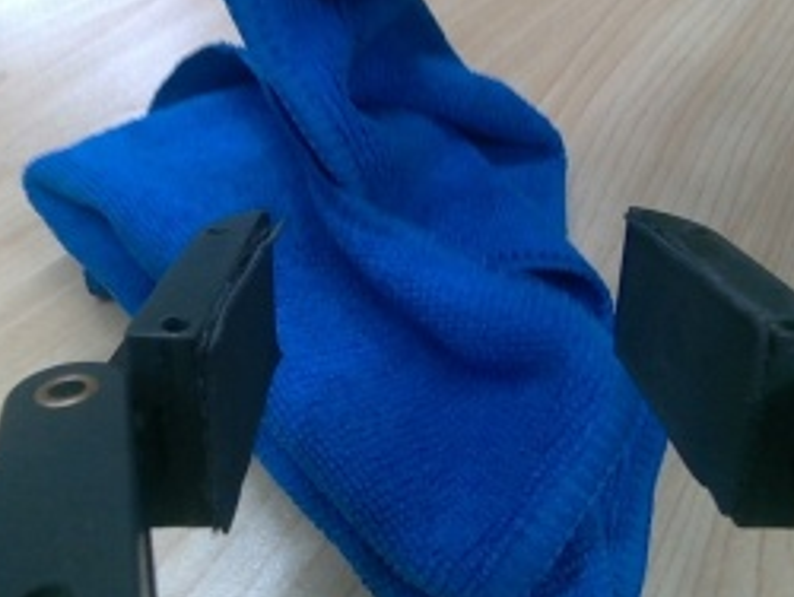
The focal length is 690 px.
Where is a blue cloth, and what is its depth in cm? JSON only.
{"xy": [401, 303], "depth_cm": 14.1}
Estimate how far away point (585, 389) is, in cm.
13.6
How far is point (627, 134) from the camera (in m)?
0.237
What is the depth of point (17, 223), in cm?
20.1
